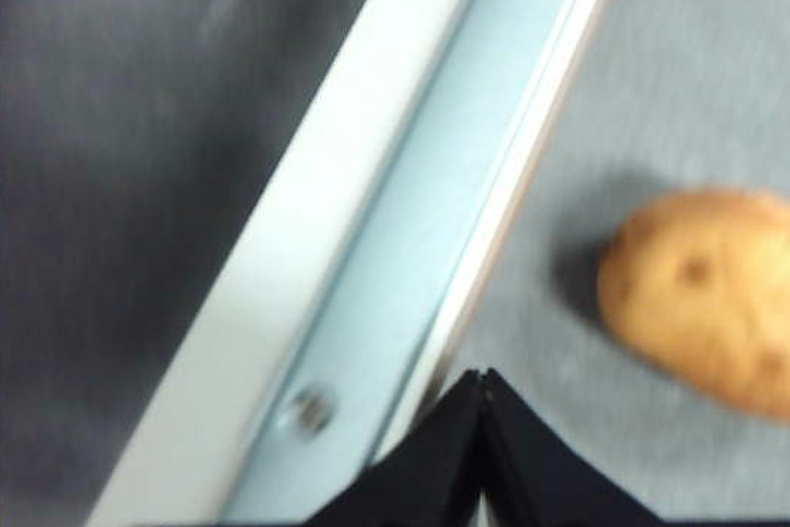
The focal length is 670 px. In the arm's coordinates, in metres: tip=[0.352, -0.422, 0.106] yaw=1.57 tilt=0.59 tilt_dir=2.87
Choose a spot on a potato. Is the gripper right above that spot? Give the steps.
Potato: pixel (731, 288)
Spot straight below the gripper: (431, 409)
Error right in the picture ≈ 0.079 m
Error up in the picture ≈ 0.034 m
Picture right, in the arm's axes = (cos(yaw), sin(yaw)) = (cos(1.57), sin(1.57)) = (0.001, 1.000)
Picture up, in the arm's axes = (-sin(yaw), cos(yaw)) = (-1.000, 0.001)
Move = error right * picture right + error up * picture up = 0.079 * (0.001, 1.000) + 0.034 * (-1.000, 0.001) = (-0.034, 0.079) m
Goal = tip + move = (0.352, -0.422) + (-0.034, 0.079) = (0.318, -0.343) m
Length of the move = sqrt((-0.034)^2 + 0.079^2) = 0.086 m
Lined up (within 0.02 m)? 0.086 >= 0.02, so no
